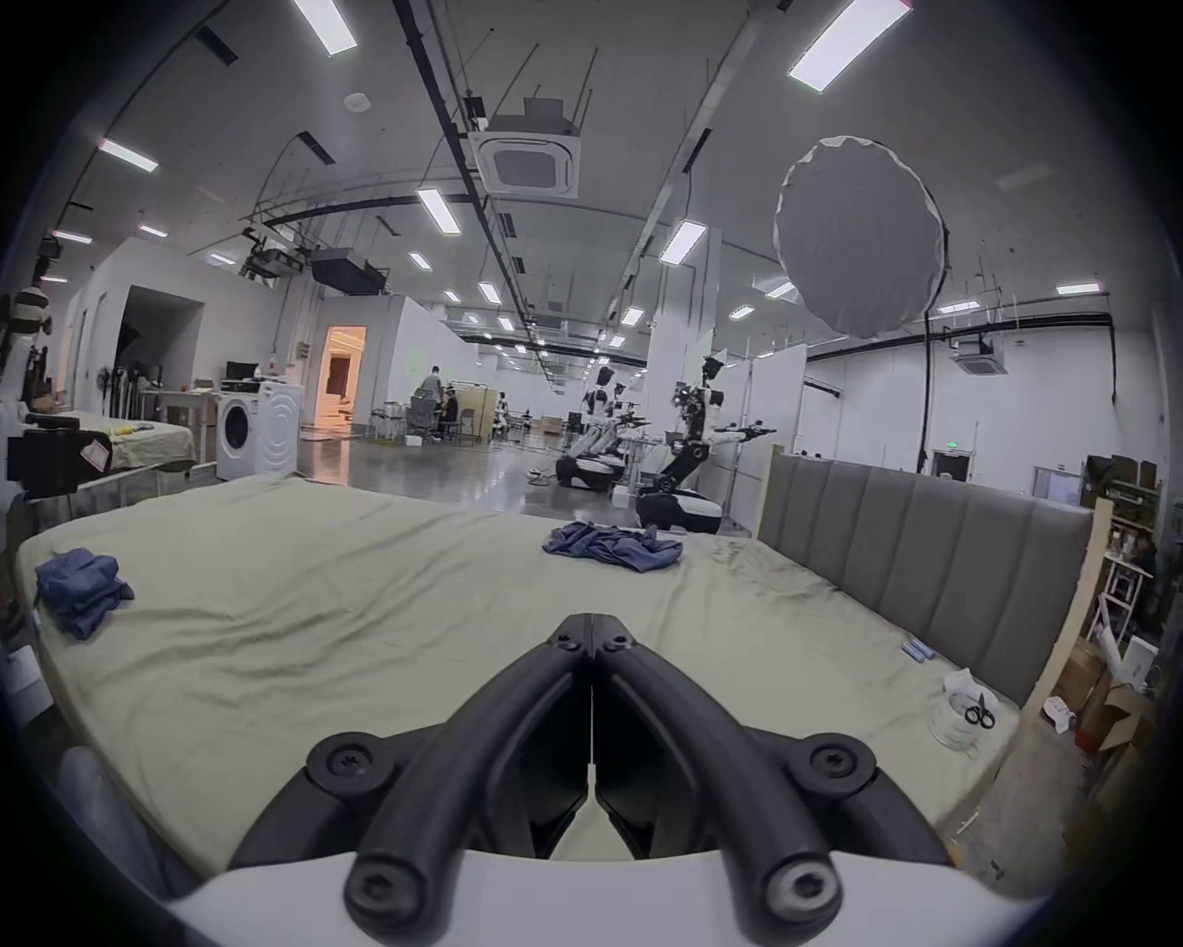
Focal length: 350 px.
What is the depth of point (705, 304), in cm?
602.2
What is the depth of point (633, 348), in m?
7.546
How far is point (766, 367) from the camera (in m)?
3.061
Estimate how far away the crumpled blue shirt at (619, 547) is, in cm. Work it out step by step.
Actual size ~ 34.9 cm
Opposite edges: (548, 538), (680, 556)
Apparent size = sqrt((680 - 548)**2 + (556 - 538)**2) = 133 px
Depth = focal length * actual size / apparent size = 350 * 34.9 / 133 = 91.8 cm
